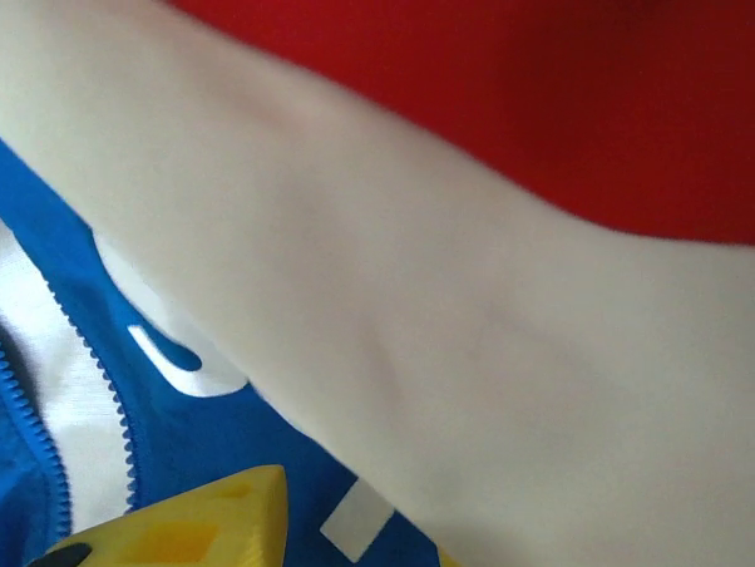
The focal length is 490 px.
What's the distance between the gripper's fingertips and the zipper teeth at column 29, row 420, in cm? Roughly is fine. 14
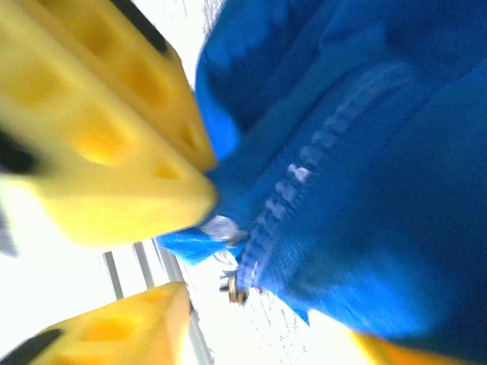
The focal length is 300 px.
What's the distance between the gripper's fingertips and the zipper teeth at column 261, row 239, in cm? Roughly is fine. 3
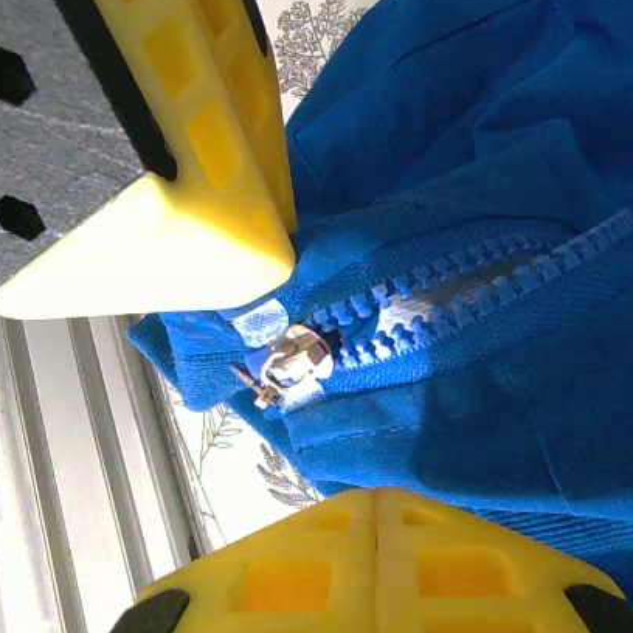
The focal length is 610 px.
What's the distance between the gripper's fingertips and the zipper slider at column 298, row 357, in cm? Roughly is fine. 3
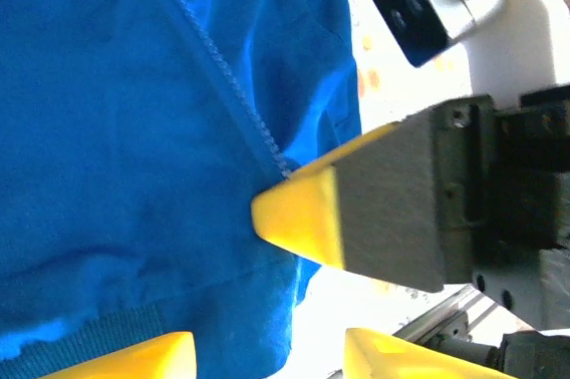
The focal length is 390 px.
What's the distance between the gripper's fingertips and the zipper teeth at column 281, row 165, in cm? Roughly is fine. 8
